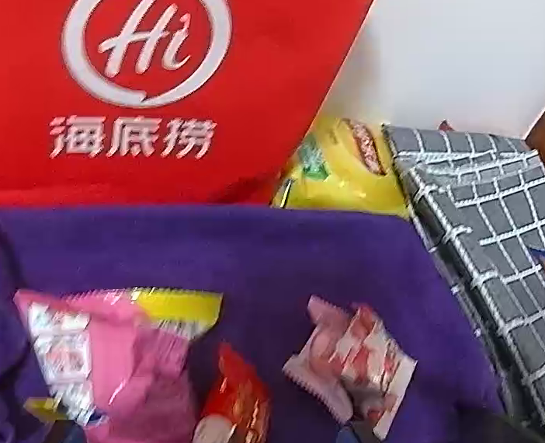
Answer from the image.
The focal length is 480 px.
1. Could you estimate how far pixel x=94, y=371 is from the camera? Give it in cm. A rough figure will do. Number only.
19
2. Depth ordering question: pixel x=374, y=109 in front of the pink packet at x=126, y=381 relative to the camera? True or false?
false
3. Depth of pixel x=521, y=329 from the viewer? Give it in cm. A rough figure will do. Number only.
33
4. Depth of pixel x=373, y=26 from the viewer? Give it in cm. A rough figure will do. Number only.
41
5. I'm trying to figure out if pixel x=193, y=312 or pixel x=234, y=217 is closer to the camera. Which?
pixel x=193, y=312
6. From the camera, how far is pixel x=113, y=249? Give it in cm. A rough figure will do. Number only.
30
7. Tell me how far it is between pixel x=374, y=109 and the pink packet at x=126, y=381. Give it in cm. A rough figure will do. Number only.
39
